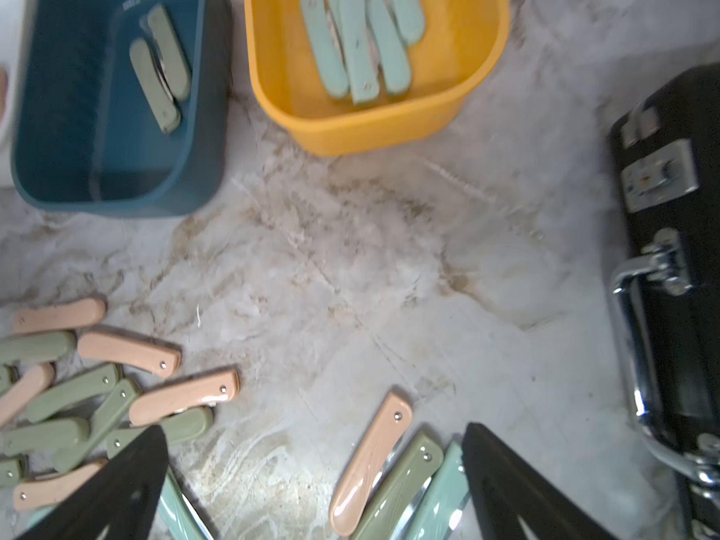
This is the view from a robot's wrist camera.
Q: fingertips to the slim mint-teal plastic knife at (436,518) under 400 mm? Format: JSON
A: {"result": true}
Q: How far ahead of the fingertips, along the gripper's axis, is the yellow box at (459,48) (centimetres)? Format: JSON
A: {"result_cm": 22}
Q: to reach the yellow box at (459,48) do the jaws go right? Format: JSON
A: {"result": true}
